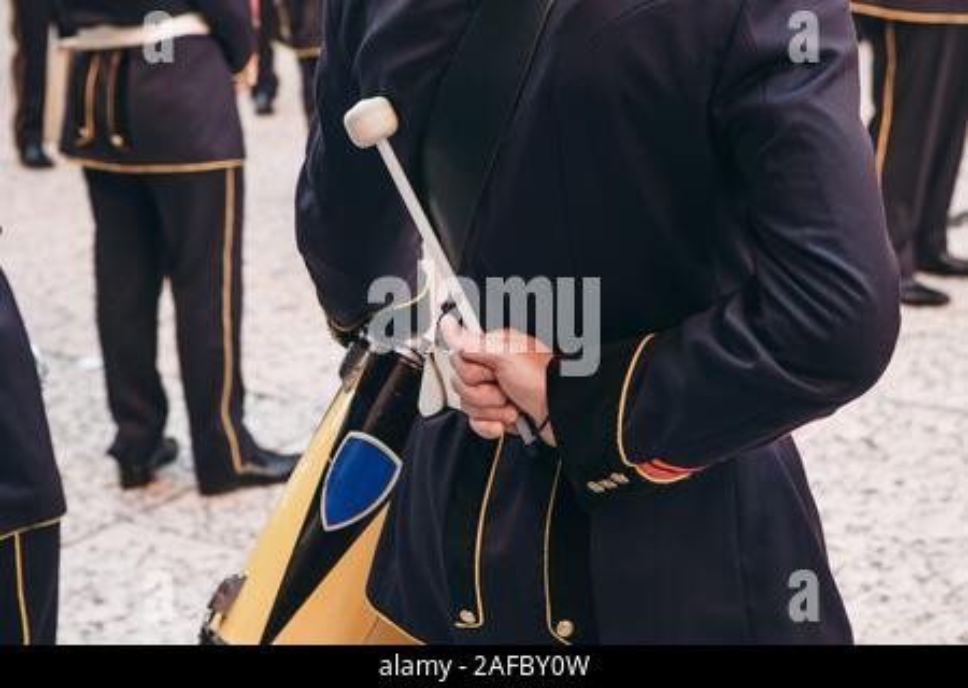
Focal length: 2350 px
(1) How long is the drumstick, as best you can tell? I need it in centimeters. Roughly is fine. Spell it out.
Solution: thirty-seven centimetres
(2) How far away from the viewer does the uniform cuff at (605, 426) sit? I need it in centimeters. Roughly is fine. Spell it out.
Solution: two hundred thirty centimetres
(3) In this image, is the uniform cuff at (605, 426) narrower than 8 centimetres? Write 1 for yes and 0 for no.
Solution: 0
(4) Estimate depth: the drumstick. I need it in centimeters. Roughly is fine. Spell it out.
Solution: two hundred thirty-one centimetres
